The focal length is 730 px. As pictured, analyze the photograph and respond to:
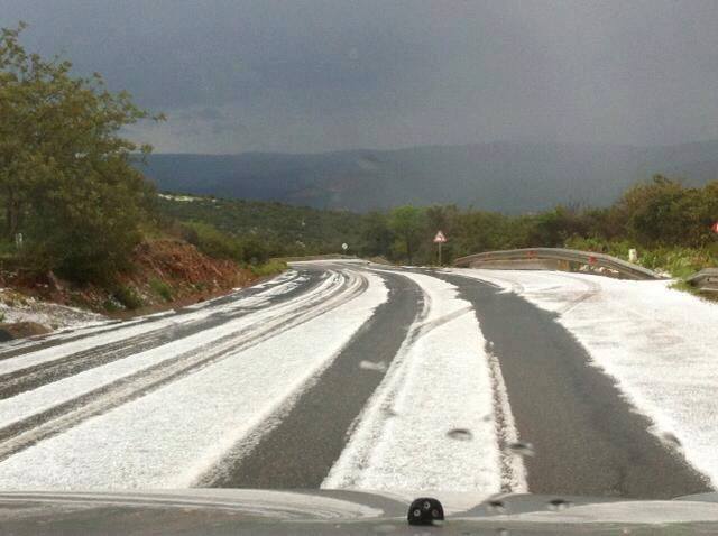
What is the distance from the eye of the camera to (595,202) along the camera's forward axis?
46.7 m

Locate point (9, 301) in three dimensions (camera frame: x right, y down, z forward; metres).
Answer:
(-5.84, 0.55, 12.19)

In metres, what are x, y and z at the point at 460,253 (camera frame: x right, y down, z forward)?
(9.29, -1.28, 66.75)

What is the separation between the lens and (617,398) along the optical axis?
20.5ft

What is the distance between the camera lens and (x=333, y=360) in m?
8.34

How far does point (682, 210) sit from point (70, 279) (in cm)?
2578

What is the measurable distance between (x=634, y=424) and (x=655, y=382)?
157cm

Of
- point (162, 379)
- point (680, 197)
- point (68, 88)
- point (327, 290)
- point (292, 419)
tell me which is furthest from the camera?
point (680, 197)

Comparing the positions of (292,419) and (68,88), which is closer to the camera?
(292,419)

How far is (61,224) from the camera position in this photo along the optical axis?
14.1 m

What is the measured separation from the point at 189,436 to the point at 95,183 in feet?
34.4

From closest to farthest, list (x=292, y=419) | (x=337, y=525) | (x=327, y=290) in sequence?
(x=337, y=525)
(x=292, y=419)
(x=327, y=290)

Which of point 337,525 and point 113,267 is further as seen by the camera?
point 113,267

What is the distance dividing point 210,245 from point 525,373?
23.3m

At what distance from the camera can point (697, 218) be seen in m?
30.4

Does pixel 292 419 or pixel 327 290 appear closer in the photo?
pixel 292 419

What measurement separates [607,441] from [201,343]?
611cm

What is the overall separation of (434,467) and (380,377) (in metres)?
2.89

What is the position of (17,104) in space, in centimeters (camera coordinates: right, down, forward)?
(-661, -316, 1412)

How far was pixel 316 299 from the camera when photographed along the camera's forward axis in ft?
55.4

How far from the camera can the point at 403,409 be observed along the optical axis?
595 cm

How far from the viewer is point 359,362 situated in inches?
322

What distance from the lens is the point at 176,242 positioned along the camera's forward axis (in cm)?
2458
